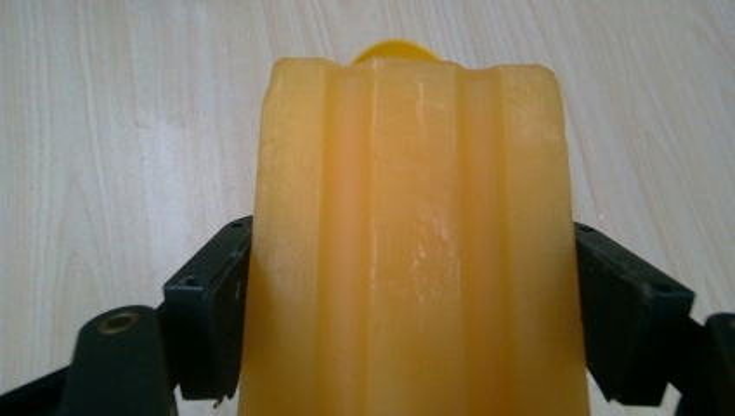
Prompt: does the spot at pixel (496, 73) sit closer to the lens than the spot at pixel (623, 141) does
[A] Yes
[B] No
Response: A

Prompt: Please determine how far apart the spot at pixel (496, 73) and the spot at pixel (623, 141) are.
[A] 9 centimeters
[B] 21 centimeters
[C] 5 centimeters
[D] 13 centimeters
Response: B

Prompt: Would the spot at pixel (179, 99) be more than 30 centimeters from the camera in this shot?
[A] No
[B] Yes
Response: A

Prompt: Which is farther out, the spot at pixel (19, 144) or the spot at pixel (550, 189)?
[A] the spot at pixel (19, 144)
[B] the spot at pixel (550, 189)
Response: A

